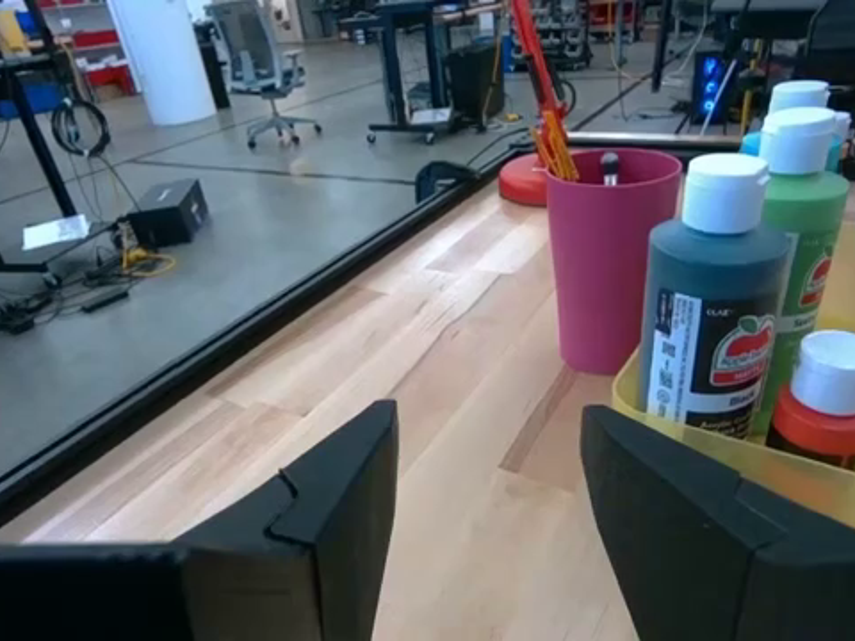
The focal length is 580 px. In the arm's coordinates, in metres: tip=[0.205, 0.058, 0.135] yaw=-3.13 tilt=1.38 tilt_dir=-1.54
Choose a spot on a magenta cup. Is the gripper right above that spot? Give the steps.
Magenta cup: pixel (611, 259)
Where the gripper would land: below the picture
Error right in the picture ~ 0.079 m
Error up in the picture ~ 0.216 m
Picture right, in the arm's axes = (cos(yaw), sin(yaw)) = (cos(-3.13), sin(-3.13)) = (-1.000, -0.012)
Picture up, in the arm's axes = (-sin(yaw), cos(yaw)) = (0.012, -1.000)
Move = error right * picture right + error up * picture up = 0.079 * (-1.000, -0.012) + 0.216 * (0.012, -1.000) = (-0.076, -0.217) m
New position = tip + move = (0.205, 0.058) + (-0.076, -0.217) = (0.129, -0.159) m
Length of the move = sqrt((-0.076)**2 + (-0.217)**2) = 0.230 m
Lined up (within 0.02 m)? 0.230 >= 0.02, so no
